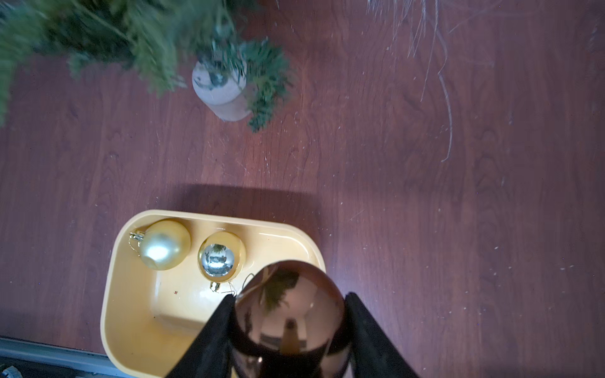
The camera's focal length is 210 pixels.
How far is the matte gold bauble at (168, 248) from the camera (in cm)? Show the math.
Real size ≈ 5.3 cm
Opposite edges: (148, 228), (181, 261)
Apparent size = sqrt((181 - 148)^2 + (261 - 228)^2) = 47 px
Depth = focal length * real size / apparent size = 210 * 5.3 / 47 = 23.7 cm
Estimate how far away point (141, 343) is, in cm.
26.4
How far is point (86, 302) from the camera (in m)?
0.310
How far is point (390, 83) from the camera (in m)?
0.300
